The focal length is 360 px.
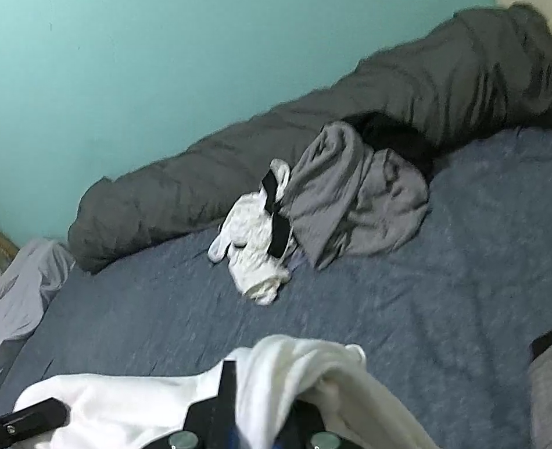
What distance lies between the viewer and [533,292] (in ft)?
1.347

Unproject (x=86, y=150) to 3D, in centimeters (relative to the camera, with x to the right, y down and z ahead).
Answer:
(-74.7, -32.2, 127.5)

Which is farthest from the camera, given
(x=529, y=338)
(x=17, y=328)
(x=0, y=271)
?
(x=0, y=271)

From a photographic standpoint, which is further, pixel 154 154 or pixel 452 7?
pixel 154 154

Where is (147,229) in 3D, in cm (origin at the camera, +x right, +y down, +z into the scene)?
(-40.1, 0.8, 106.8)

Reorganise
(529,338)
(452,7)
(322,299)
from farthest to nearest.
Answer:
(452,7), (322,299), (529,338)

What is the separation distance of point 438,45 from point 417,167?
1.109 ft

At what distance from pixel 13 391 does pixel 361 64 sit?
1.499 m

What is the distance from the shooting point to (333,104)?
862mm

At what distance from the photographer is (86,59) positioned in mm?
1028

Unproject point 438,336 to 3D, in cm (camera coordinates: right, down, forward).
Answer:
(23.6, 15.1, 45.6)

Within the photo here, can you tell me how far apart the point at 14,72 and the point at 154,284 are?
1.081 metres

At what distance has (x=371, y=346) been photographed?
19.79 inches

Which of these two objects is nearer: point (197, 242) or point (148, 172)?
point (197, 242)

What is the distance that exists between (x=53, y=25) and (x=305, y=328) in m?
1.276

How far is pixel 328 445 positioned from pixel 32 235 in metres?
2.076

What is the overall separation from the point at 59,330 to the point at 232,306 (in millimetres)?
748

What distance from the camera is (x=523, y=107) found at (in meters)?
0.597

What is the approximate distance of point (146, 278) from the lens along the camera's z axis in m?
0.993

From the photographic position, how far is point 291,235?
75.1 cm

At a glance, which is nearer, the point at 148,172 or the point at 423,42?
the point at 423,42

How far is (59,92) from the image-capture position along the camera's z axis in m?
1.116

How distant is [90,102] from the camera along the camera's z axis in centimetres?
113.9
